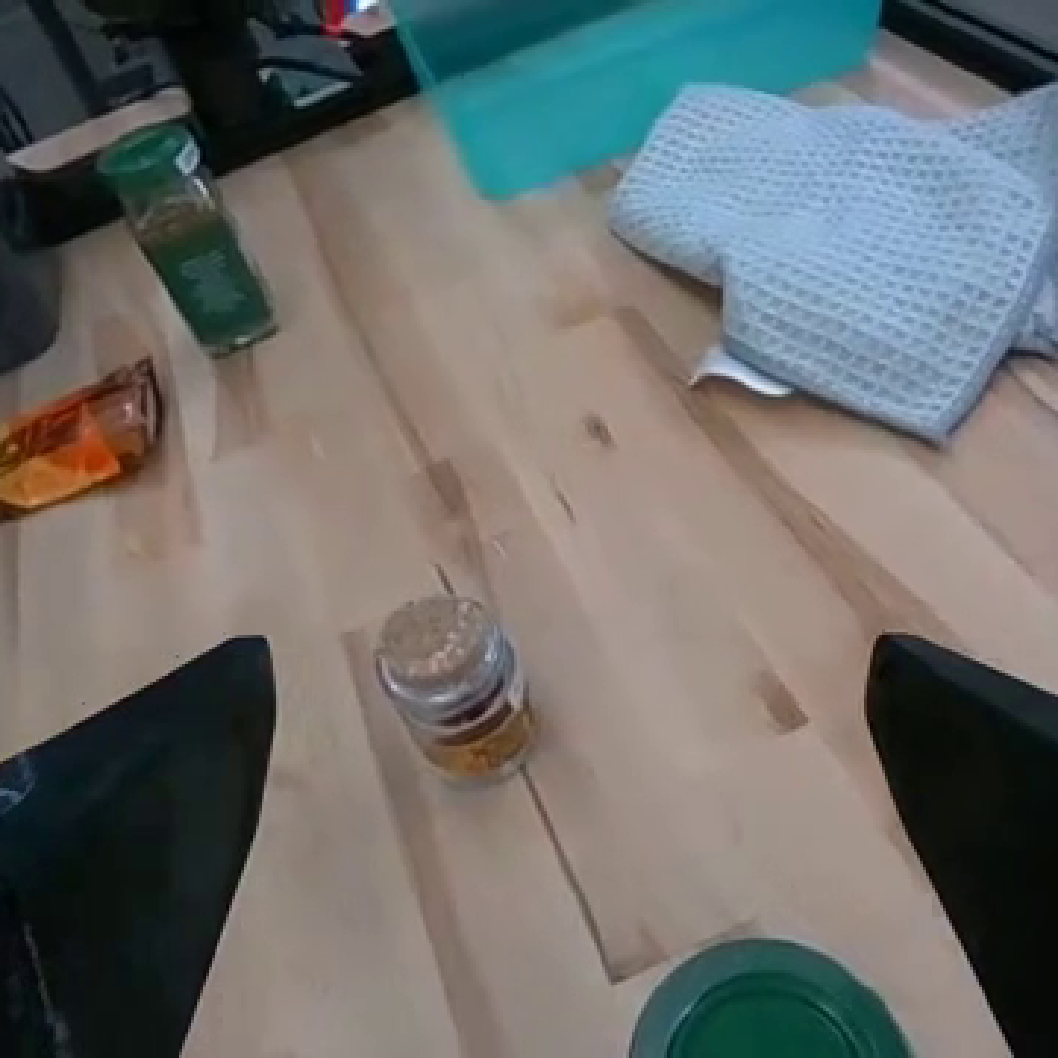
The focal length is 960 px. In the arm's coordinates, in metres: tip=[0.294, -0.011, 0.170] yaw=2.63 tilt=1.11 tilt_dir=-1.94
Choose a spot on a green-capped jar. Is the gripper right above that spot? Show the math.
Green-capped jar: at (759, 1009)
Where the gripper would land: below the image
Offset right in the image ~ 0.010 m
Offset up in the image ~ -0.015 m (measured in the arm's xy plane; from this camera angle, the point appears above the landing spot)
Image right, in the arm's axes = (cos(yaw), sin(yaw)) = (cos(2.63), sin(2.63)) = (-0.872, 0.490)
Image up, in the arm's axes = (-sin(yaw), cos(yaw)) = (-0.490, -0.872)
Move = offset right * image right + offset up * image up = 0.010 * (-0.872, 0.490) + (-0.015) * (-0.490, -0.872) = (-0.001, 0.018) m
Goal = tip + move = (0.294, -0.011) + (-0.001, 0.018) = (0.293, 0.007) m
Distance to move = sqrt((-0.001)**2 + 0.018**2) = 0.018 m
Lined up (within 0.02 m)? 0.018 < 0.02, so yes
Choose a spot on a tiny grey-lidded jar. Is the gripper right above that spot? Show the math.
Tiny grey-lidded jar: at (454, 692)
Where the gripper would land: below the image
Offset right in the image ~ -0.064 m
Offset up in the image ~ 0.087 m
Image right, in the arm's axes = (cos(yaw), sin(yaw)) = (cos(2.63), sin(2.63)) = (-0.872, 0.490)
Image up, in the arm's axes = (-sin(yaw), cos(yaw)) = (-0.490, -0.872)
Move = offset right * image right + offset up * image up = -0.064 * (-0.872, 0.490) + 0.087 * (-0.490, -0.872) = (0.013, -0.107) m
Goal = tip + move = (0.294, -0.011) + (0.013, -0.107) = (0.307, -0.118) m
Distance to move = sqrt(0.013**2 + (-0.107)**2) = 0.108 m
Lined up (within 0.02 m)? 0.108 >= 0.02, so no
